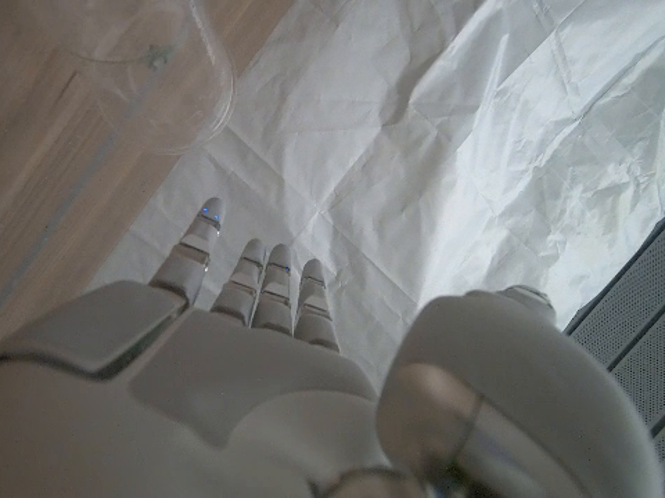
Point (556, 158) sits 69.0 cm from the camera.
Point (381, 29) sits 55.3 cm from the camera.
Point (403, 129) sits 58.6 cm from the camera.
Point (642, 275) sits 123.4 cm from the camera.
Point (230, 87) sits 51.6 cm from the camera.
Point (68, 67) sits 18.2 cm from the camera.
